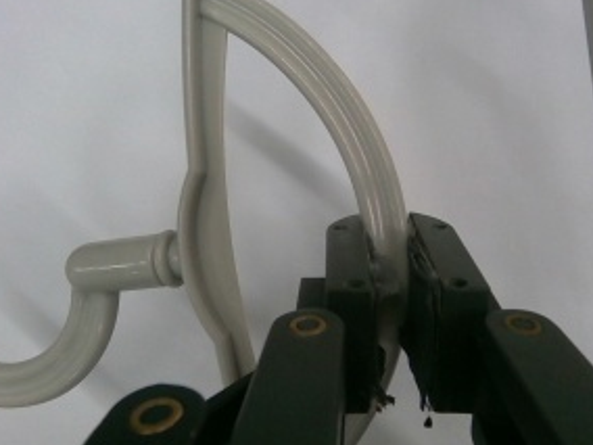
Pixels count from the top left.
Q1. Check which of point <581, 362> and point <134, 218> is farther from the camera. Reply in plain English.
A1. As for point <581, 362> and point <134, 218>, the farther away is point <134, 218>.

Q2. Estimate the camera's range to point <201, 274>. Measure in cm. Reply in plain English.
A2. Point <201, 274> lies at roughly 8.8 cm from the camera.

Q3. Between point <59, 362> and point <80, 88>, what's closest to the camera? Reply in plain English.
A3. Point <59, 362> and point <80, 88> differ in depth, and the closer of them is point <59, 362>.

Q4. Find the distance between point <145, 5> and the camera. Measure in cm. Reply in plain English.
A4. The depth of point <145, 5> is 20.0 cm.

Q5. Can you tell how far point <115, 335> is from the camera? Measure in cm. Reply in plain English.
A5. The z-distance from the camera to point <115, 335> is 18.7 cm.

